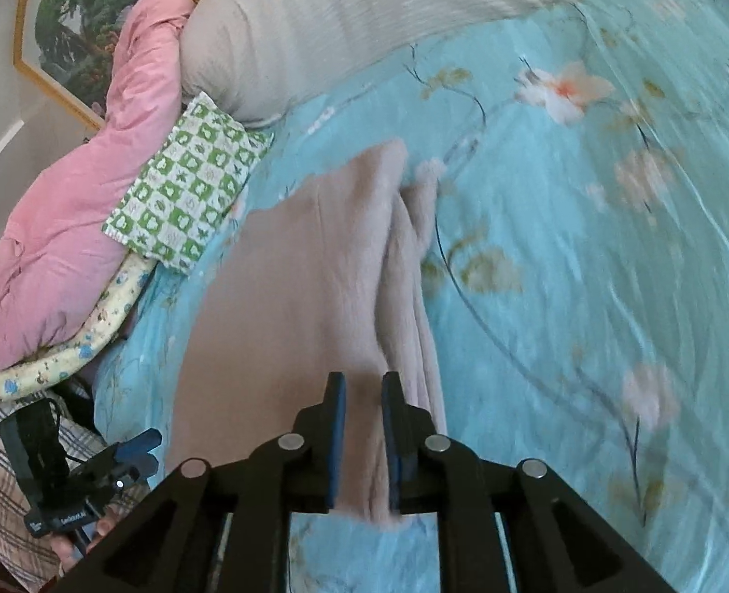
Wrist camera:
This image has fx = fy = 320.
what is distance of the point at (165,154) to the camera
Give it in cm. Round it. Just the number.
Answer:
49
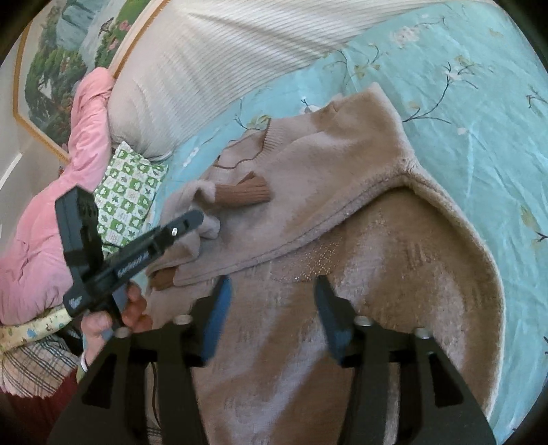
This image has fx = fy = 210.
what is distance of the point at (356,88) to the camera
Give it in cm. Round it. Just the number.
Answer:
24
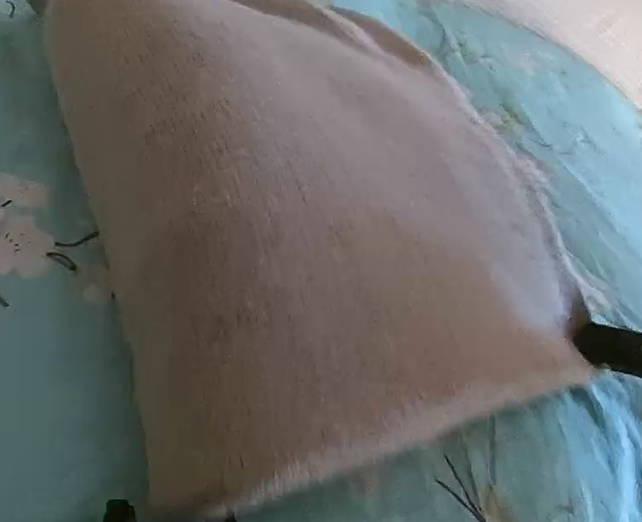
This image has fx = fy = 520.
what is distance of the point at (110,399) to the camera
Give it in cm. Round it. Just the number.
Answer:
14
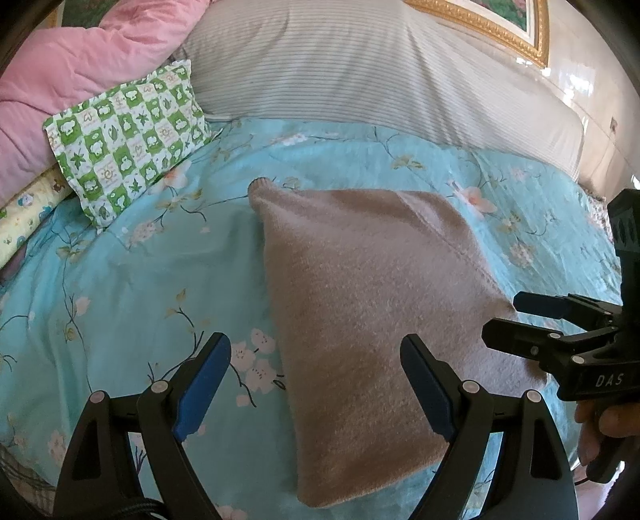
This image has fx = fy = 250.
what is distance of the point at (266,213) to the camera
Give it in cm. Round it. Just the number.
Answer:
24
